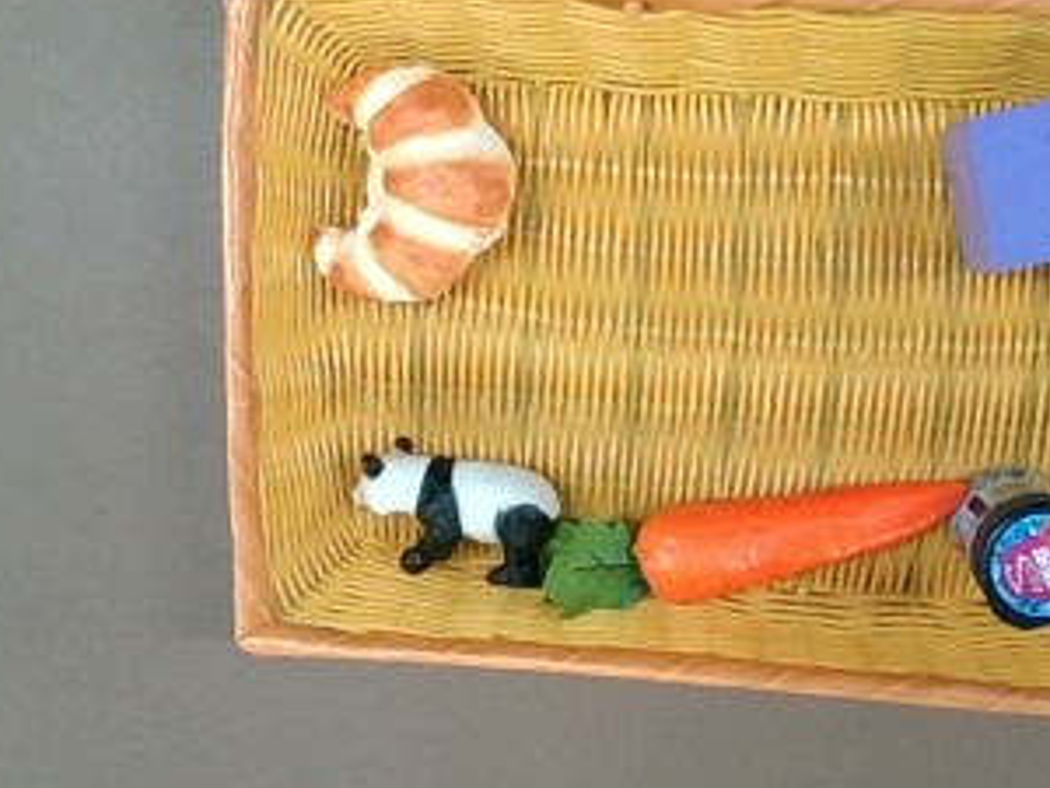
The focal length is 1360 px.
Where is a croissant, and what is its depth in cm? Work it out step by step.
Position in the image: (446, 173)
Edges: (408, 298), (430, 72)
Span in the image = sqrt((430 - 408)^2 + (298 - 72)^2) = 227 px
Physical span ≈ 9.4 cm
Distance = focal length * physical span / span in the image = 1360 * 9.4 / 227 = 56.3 cm
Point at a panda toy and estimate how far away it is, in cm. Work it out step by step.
Position in the image: (460, 499)
Edges: (354, 492), (547, 541)
Span in the image = sqrt((547 - 354)^2 + (541 - 492)^2) = 199 px
Physical span ≈ 8.8 cm
Distance = focal length * physical span / span in the image = 1360 * 8.8 / 199 = 60.1 cm
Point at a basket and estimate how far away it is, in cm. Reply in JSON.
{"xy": [726, 306], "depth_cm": 59.8}
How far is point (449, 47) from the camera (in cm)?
57.3
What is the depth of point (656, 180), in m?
0.595
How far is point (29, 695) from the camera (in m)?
0.644
